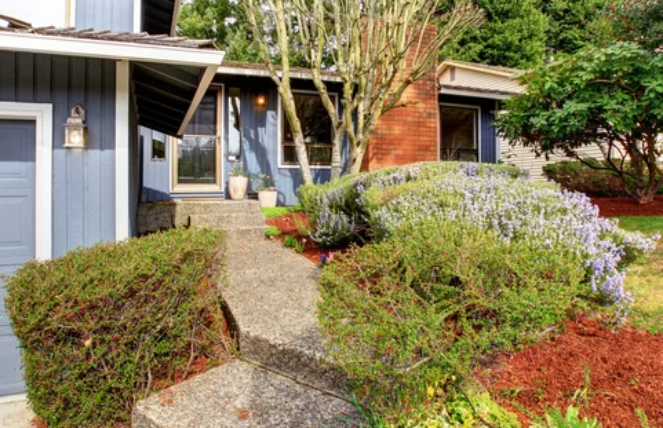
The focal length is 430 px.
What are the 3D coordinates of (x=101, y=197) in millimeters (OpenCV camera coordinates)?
(-2214, -160, 3996)

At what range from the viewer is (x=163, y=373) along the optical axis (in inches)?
115

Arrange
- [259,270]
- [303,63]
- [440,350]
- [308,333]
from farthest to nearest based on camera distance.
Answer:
1. [303,63]
2. [259,270]
3. [308,333]
4. [440,350]

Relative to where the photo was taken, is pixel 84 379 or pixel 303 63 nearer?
pixel 84 379

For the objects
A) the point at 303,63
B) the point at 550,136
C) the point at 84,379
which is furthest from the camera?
the point at 303,63

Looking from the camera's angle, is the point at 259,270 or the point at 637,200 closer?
the point at 259,270

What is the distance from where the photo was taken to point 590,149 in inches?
552

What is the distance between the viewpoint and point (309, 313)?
345 centimetres

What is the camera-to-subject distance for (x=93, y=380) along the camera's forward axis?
8.26ft

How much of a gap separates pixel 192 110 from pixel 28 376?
3.69 meters

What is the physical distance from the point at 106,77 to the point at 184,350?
2.71m

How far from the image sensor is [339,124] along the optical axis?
8205 mm

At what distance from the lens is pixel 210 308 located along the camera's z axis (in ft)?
10.5

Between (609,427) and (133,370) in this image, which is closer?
(609,427)

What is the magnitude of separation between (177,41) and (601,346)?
390cm

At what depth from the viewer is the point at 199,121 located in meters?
8.90

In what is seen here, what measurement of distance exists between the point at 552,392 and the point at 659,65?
604 centimetres

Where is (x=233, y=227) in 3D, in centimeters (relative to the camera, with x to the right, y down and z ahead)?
(-158, 22, 682)

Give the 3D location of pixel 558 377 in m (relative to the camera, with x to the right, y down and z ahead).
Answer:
(1.18, 0.85, 2.32)

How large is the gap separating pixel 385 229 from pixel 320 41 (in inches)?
209

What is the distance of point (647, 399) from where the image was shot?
210 centimetres

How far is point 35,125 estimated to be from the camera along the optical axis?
3877 millimetres

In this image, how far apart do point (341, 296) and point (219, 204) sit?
560 cm
